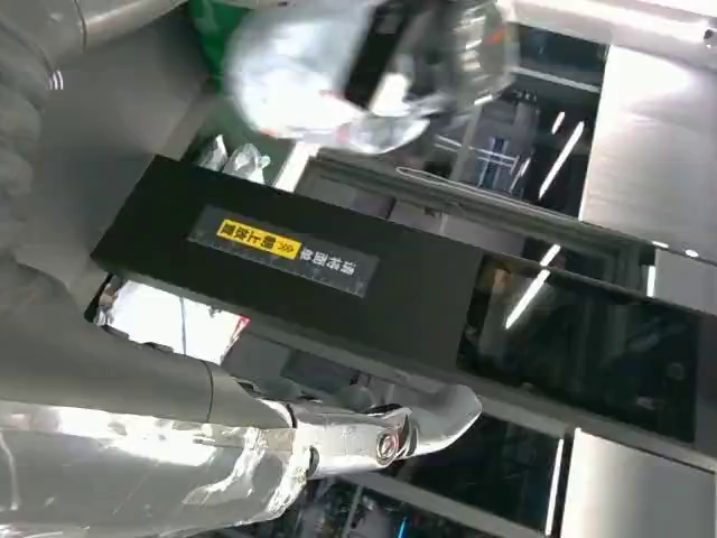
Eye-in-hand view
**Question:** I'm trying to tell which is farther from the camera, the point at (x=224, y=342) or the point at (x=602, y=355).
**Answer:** The point at (x=224, y=342).

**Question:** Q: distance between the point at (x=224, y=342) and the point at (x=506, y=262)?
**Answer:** 41.1 centimetres.

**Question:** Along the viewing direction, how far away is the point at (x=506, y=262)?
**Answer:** 45.5 centimetres.

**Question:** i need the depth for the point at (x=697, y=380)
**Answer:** 40.8 centimetres.

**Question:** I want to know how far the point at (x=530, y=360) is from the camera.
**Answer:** 41.8 centimetres.

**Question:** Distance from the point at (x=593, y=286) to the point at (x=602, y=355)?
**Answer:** 6.5 centimetres.

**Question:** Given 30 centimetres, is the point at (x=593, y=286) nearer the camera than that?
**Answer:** Nope.

